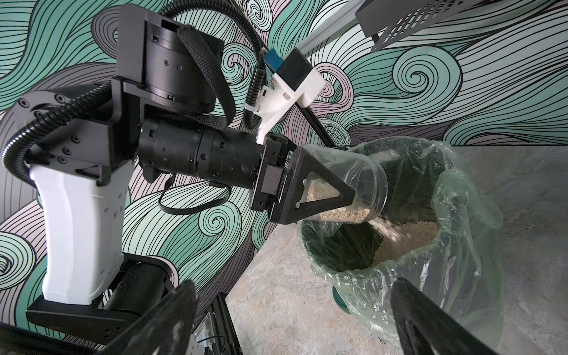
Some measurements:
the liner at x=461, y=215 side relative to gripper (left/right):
Right.
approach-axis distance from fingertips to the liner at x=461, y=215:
8.1 centimeters.
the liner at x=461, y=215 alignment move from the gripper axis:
Right by 15.0 centimeters / down by 2.0 centimeters.
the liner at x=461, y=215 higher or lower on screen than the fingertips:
Higher.
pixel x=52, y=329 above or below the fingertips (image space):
Below.
